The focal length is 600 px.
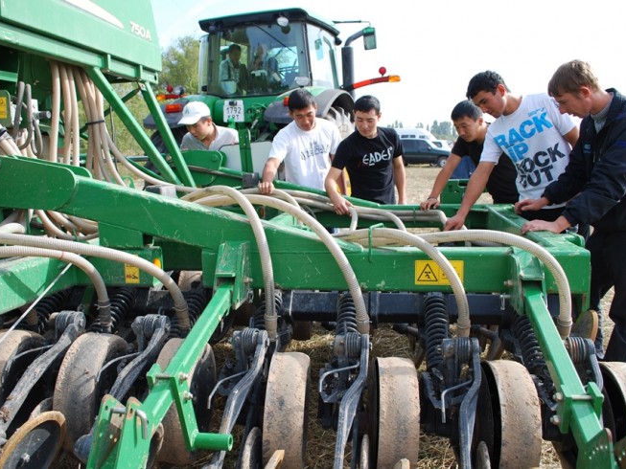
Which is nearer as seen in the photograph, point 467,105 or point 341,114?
point 467,105

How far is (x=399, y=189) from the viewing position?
4613mm

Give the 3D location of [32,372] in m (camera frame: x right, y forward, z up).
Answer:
(-0.94, 2.02, -0.47)

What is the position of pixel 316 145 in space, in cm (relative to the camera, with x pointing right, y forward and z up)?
(3, 439, 65)

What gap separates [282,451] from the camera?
1.87 metres

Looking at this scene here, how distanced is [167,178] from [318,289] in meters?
1.83

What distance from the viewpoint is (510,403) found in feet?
6.10

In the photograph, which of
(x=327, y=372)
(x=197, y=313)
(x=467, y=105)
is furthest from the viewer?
(x=467, y=105)

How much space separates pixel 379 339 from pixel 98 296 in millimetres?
2150

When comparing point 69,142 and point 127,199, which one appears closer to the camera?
point 127,199

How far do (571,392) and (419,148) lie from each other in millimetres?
22026

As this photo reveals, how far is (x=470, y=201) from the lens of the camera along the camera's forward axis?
10.6 feet

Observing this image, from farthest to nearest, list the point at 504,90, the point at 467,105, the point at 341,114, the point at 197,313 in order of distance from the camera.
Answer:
the point at 341,114 > the point at 467,105 > the point at 504,90 > the point at 197,313

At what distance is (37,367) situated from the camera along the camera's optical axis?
2052mm

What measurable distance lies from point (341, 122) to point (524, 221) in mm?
3368

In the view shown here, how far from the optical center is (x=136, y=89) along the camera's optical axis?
3972mm

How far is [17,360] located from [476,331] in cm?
205

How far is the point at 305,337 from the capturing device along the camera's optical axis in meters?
3.45

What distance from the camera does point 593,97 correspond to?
2.60 m

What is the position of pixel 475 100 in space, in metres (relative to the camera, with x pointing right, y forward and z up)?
(0.88, 3.28, 0.73)

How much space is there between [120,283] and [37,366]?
483 millimetres

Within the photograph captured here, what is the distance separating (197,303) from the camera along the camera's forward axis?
2.68 m

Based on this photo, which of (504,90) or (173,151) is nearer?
(504,90)
